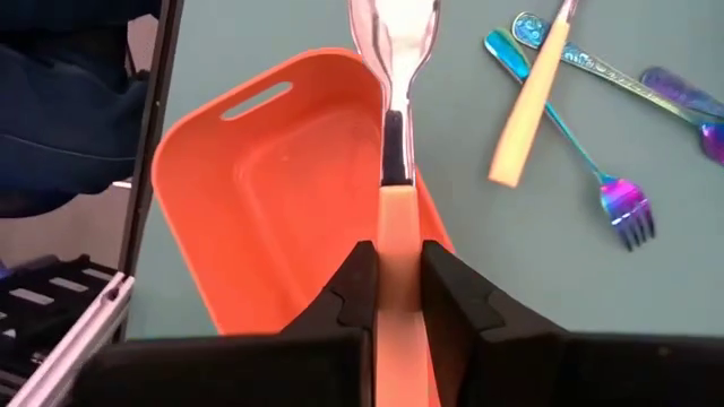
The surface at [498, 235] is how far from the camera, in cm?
In this image, the depth of the surface at [498, 235] is roughly 25.7 cm.
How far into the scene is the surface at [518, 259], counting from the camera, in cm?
Relative to the camera, the surface at [518, 259] sits at a depth of 25.6 cm.
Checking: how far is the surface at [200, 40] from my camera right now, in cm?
The distance from the camera to the surface at [200, 40] is 28.1 cm.
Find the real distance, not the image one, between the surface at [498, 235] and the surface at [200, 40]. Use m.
In the real scene, the surface at [498, 235] and the surface at [200, 40] are separated by 0.266 m, point to point.
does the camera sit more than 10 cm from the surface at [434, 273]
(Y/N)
N.
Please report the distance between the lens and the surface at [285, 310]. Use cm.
Seen from the camera, the surface at [285, 310] lies at a depth of 26.3 cm.
